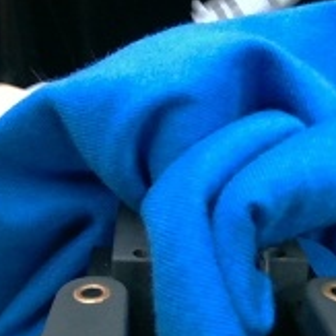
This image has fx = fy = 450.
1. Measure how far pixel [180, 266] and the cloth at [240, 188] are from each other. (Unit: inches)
Around 0.7in
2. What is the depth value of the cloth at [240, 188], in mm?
Around 80mm
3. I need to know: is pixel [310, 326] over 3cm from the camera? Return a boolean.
True
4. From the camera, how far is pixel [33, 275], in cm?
Around 10.7cm
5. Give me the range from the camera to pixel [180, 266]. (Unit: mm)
Around 74mm
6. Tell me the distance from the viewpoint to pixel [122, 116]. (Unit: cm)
Around 8.4cm
